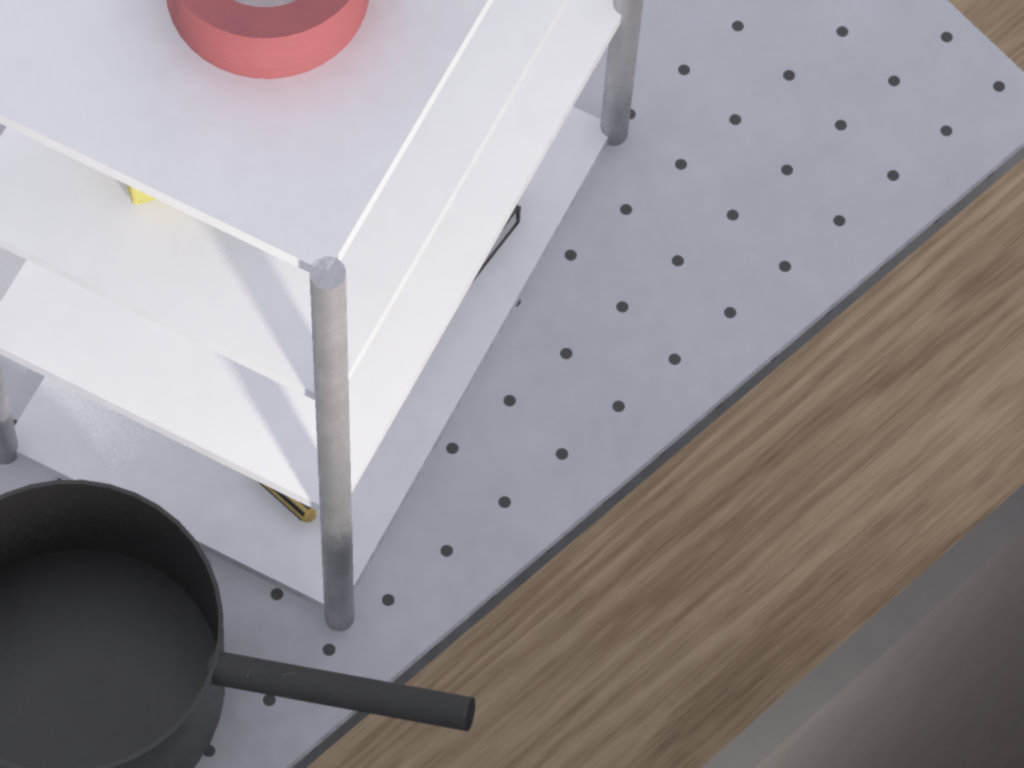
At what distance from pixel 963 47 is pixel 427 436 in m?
0.489

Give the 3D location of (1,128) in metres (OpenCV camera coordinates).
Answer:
(-0.358, -0.179, 2.887)

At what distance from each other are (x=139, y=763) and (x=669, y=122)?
2.046 feet

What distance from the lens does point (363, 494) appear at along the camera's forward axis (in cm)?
277.4

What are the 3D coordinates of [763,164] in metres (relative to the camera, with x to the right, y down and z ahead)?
(0.177, -0.154, 2.892)

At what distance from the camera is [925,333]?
3.740m

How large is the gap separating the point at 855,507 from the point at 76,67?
151.7 centimetres

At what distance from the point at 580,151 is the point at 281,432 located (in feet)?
1.293

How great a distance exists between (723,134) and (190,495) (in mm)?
461

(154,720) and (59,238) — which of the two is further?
(154,720)

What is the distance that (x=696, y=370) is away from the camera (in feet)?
9.281

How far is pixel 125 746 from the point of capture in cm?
270.8

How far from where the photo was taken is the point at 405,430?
2.793 meters

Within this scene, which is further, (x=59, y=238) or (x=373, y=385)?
(x=373, y=385)

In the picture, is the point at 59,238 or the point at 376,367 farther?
the point at 376,367

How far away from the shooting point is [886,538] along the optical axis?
3661 mm

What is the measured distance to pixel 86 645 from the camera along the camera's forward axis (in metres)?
2.735

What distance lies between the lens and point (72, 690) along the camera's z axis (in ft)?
8.932

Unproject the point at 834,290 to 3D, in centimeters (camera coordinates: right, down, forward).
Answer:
(22.4, -6.5, 285.5)

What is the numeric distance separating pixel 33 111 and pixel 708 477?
4.888 ft

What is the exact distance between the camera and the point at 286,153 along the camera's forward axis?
227.0 centimetres
